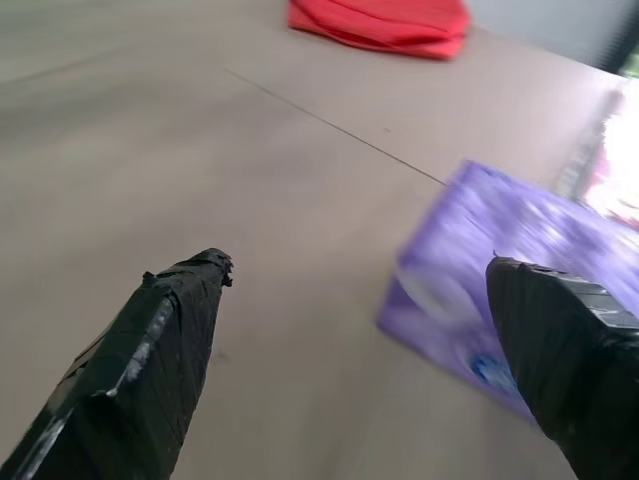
depth of the point at <574, 310>
Answer in cm. 6.9cm
How far off is the point at <587, 236> from whoever took this picture (cm)? 16.9cm
closer to camera: the point at <512, 346> or the point at <618, 318>? the point at <618, 318>
Which sits in front relative to the camera, the point at <613, 81> or the point at <541, 400>? the point at <541, 400>
Along the viewing direction, how far away is the point at <276, 42> (cm)? 45.1cm
